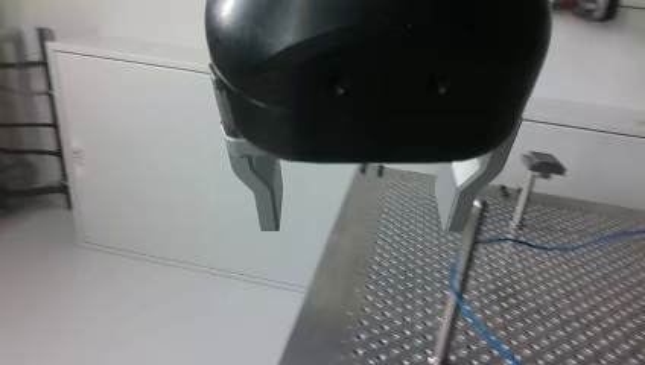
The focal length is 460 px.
As far as I can tell, the post at (458, 297) is 0.37 meters from the camera.
Pixel (119, 286) has a depth from the camera of 1.50 meters.
The camera depth at pixel (583, 257) is 0.61 meters.
